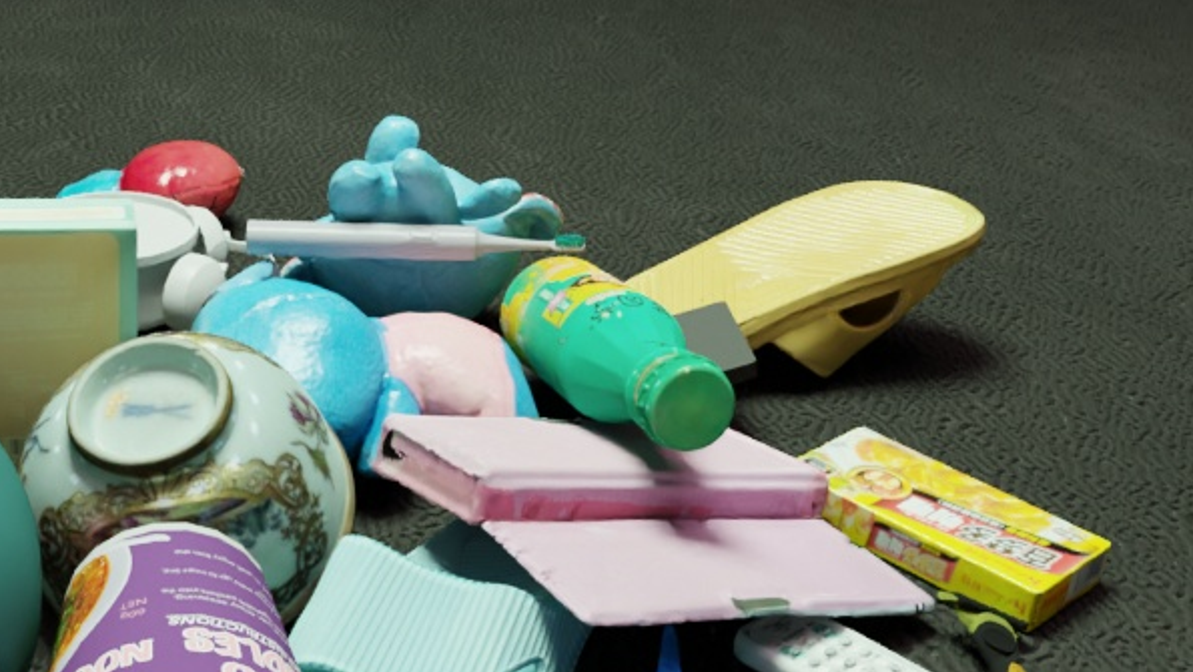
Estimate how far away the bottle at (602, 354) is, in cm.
93.5
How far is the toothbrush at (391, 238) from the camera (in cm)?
102.2
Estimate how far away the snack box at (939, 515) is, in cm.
95.5
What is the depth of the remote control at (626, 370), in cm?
104.1
